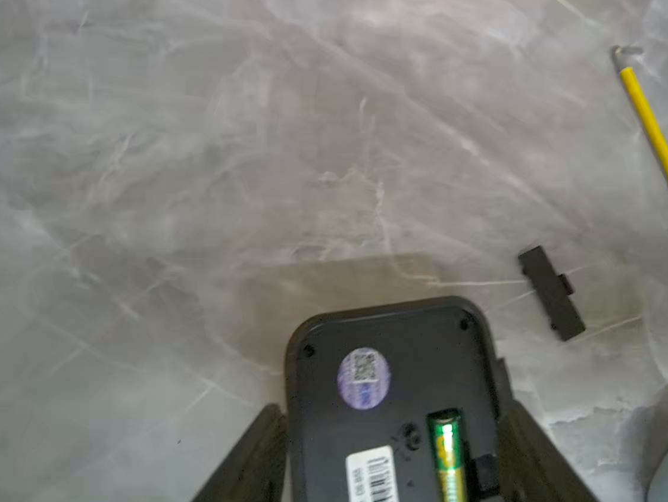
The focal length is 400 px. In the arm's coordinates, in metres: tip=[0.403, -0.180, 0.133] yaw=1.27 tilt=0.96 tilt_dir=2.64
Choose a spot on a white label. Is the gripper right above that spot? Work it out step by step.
White label: at (372, 486)
Going straight down, the gripper lands at: (336, 423)
Gap right in the image: about 0.016 m
Gap up in the image: about -0.022 m
Image right, in the arm's axes = (cos(yaw), sin(yaw)) = (cos(1.27), sin(1.27)) = (0.296, 0.955)
Image up, in the arm's axes = (-sin(yaw), cos(yaw)) = (-0.955, 0.296)
Move = gap right * image right + gap up * image up = 0.016 * (0.296, 0.955) + (-0.022) * (-0.955, 0.296) = (0.026, 0.009) m
Goal = tip + move = (0.403, -0.180) + (0.026, 0.009) = (0.429, -0.171) m
Distance to move = sqrt(0.026^2 + 0.009^2) = 0.028 m
Lined up (within 0.02 m)? 0.028 >= 0.02, so no
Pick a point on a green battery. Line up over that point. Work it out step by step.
Green battery: at (443, 421)
Going straight down, the gripper lands at: (336, 423)
Gap right in the image: about 0.048 m
Gap up in the image: about 0.000 m
Image right, in the arm's axes = (cos(yaw), sin(yaw)) = (cos(1.27), sin(1.27)) = (0.296, 0.955)
Image up, in the arm's axes = (-sin(yaw), cos(yaw)) = (-0.955, 0.296)
Move = gap right * image right + gap up * image up = 0.048 * (0.296, 0.955) + 0.000 * (-0.955, 0.296) = (0.014, 0.046) m
Goal = tip + move = (0.403, -0.180) + (0.014, 0.046) = (0.417, -0.134) m
Distance to move = sqrt(0.014^2 + 0.046^2) = 0.048 m
Lined up before the move (within 0.02 m)? 0.048 >= 0.02, so no
